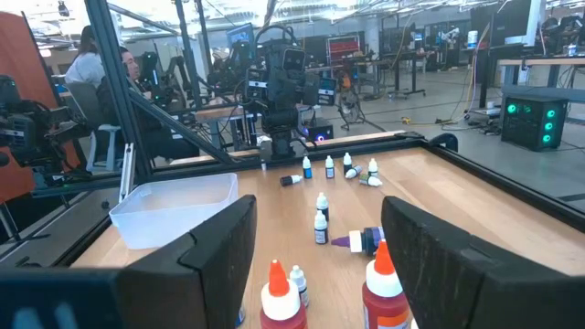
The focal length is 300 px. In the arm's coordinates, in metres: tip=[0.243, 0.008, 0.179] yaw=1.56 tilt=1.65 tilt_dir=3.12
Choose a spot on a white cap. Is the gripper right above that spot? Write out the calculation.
White cap: at (320, 217)
Going straight down, the gripper lands: below the image
Error right in the image: about 0.011 m
Error up in the image: about 0.277 m
Image right, in the arm's axes = (cos(yaw), sin(yaw)) = (cos(1.56), sin(1.56)) = (0.011, 1.000)
Image up, in the arm's axes = (-sin(yaw), cos(yaw)) = (-1.000, 0.011)
Move = error right * image right + error up * image up = 0.011 * (0.011, 1.000) + 0.277 * (-1.000, 0.011) = (-0.277, 0.014) m
Target = tip + move = (0.243, 0.008) + (-0.277, 0.014) = (-0.034, 0.022) m
Length of the move = sqrt((-0.277)^2 + 0.014^2) = 0.277 m
Lined up (within 0.02 m)? 0.277 >= 0.02, so no
